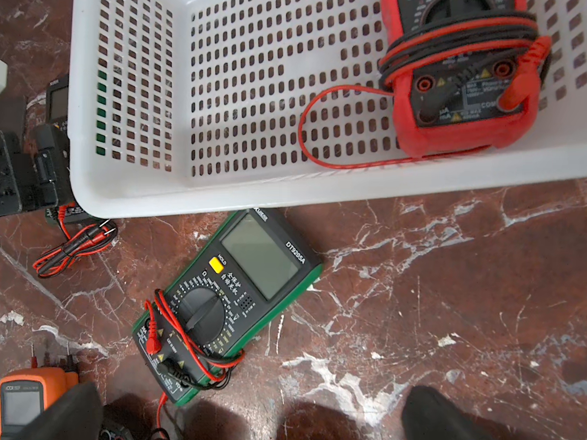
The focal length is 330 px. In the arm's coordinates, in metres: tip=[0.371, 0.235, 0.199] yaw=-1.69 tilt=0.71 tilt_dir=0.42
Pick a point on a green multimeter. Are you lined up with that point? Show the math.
Green multimeter: at (255, 266)
Going straight down, the gripper lands at: (342, 311)
Gap right in the image ≈ -0.066 m
Gap up in the image ≈ 0.033 m
Image right, in the arm's axes = (cos(yaw), sin(yaw)) = (cos(-1.69), sin(-1.69)) = (-0.119, -0.993)
Image up, in the arm's axes = (-sin(yaw), cos(yaw)) = (0.993, -0.119)
Move = gap right × image right + gap up × image up = -0.066 × (-0.119, -0.993) + 0.033 × (0.993, -0.119) = (0.041, 0.062) m
Target = tip + move = (0.371, 0.235) + (0.041, 0.062) = (0.412, 0.297) m
Length of the move = √(0.041² + 0.062²) = 0.074 m
Lined up (within 0.02 m)? 0.074 ≥ 0.02, so no
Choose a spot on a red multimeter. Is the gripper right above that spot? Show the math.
Red multimeter: at (463, 60)
Going straight down, the gripper lands at: (342, 311)
Gap right in the image ≈ 0.084 m
Gap up in the image ≈ 0.151 m
Image right, in the arm's axes = (cos(yaw), sin(yaw)) = (cos(-1.69), sin(-1.69)) = (-0.119, -0.993)
Image up, in the arm's axes = (-sin(yaw), cos(yaw)) = (0.993, -0.119)
Move = gap right × image right + gap up × image up = 0.084 × (-0.119, -0.993) + 0.151 × (0.993, -0.119) = (0.140, -0.101) m
Target = tip + move = (0.371, 0.235) + (0.140, -0.101) = (0.511, 0.134) m
Length of the move = √(0.140² + (-0.101)²) = 0.173 m
Lined up (within 0.02 m)? 0.173 ≥ 0.02, so no
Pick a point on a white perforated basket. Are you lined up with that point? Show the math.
White perforated basket: at (226, 17)
Going straight down, the gripper lands at: (342, 311)
Gap right in the image ≈ -0.108 m
Gap up in the image ≈ 0.269 m
Image right, in the arm's axes = (cos(yaw), sin(yaw)) = (cos(-1.69), sin(-1.69)) = (-0.119, -0.993)
Image up, in the arm's axes = (-sin(yaw), cos(yaw)) = (0.993, -0.119)
Move = gap right × image right + gap up × image up = -0.108 × (-0.119, -0.993) + 0.269 × (0.993, -0.119) = (0.280, 0.075) m
Target = tip + move = (0.371, 0.235) + (0.280, 0.075) = (0.651, 0.310) m
Length of the move = √(0.280² + 0.075²) = 0.290 m
Lined up (within 0.02 m)? 0.290 ≥ 0.02, so no
